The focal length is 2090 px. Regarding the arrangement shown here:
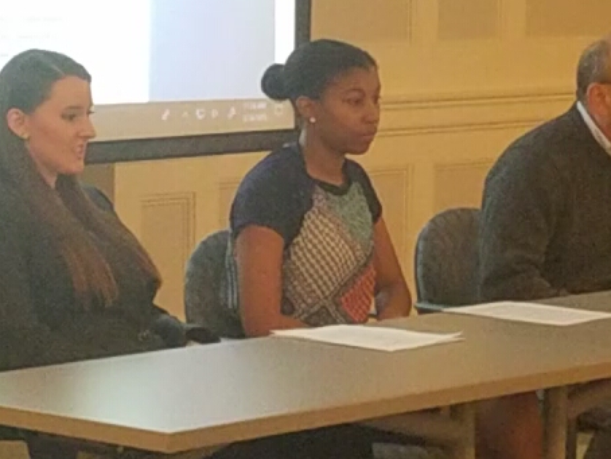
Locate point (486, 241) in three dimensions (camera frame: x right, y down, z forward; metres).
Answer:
(0.41, 0.03, 4.71)

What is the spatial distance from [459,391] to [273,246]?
0.88 m

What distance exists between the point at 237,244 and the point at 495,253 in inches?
26.7

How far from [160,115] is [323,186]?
102cm

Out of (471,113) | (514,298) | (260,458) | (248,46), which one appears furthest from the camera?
(471,113)

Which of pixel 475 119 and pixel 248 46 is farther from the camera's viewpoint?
pixel 475 119

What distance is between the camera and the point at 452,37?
7.10m

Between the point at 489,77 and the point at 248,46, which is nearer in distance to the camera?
the point at 248,46

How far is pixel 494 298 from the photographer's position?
4.66 meters

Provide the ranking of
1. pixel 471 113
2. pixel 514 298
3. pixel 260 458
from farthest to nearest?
pixel 471 113, pixel 514 298, pixel 260 458

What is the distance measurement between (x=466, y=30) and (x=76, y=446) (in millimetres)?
3786

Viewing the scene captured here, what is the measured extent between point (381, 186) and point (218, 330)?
2.60 meters

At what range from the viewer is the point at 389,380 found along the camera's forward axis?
3.50 meters

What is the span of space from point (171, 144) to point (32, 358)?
1602mm

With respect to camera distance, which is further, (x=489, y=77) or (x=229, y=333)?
(x=489, y=77)

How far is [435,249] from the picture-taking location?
4.80 m

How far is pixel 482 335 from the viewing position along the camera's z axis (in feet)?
13.1

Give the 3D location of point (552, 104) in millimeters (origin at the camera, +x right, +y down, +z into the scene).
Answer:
(879, -445, 7427)

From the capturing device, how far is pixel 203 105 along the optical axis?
5430mm

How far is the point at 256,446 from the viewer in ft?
12.7

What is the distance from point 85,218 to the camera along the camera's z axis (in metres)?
4.10

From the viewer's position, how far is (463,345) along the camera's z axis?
12.8 ft

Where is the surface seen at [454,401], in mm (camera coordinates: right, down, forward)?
(246, 285, 3473)
